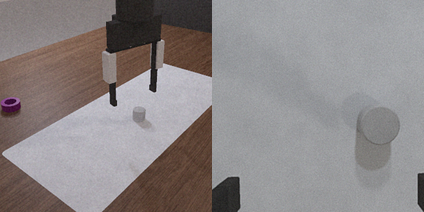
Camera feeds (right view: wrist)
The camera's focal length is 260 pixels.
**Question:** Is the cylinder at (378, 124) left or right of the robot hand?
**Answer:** Right.

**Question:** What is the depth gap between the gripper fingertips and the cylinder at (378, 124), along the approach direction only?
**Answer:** 0.062 metres.

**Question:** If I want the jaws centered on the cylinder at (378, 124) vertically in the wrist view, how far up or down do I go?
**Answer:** 0.032 metres up.

